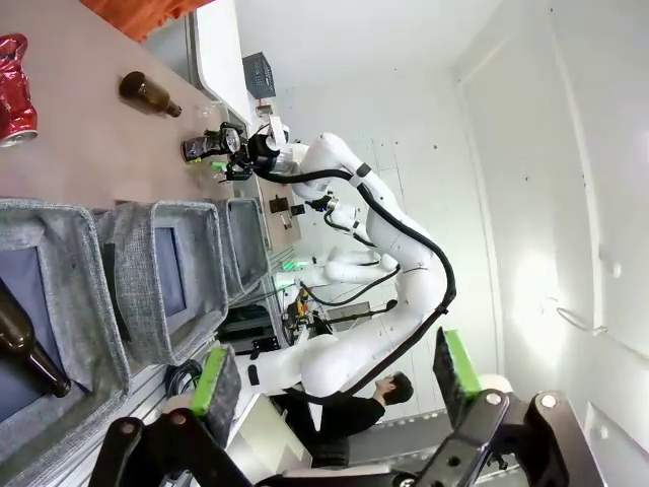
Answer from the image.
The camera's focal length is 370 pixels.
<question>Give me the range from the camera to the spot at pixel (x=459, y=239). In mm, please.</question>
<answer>Looks like 3669 millimeters.</answer>
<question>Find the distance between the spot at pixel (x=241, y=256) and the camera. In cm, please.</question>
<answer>It's roughly 105.3 centimeters from the lens.</answer>
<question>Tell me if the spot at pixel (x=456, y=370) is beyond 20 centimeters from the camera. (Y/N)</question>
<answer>N</answer>
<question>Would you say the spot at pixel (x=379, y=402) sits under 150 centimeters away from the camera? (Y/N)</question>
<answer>N</answer>
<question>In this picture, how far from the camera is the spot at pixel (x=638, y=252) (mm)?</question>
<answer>It's 1443 millimeters away.</answer>
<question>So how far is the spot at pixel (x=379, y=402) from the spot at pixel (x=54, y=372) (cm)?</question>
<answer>Roughly 233.9 centimeters.</answer>
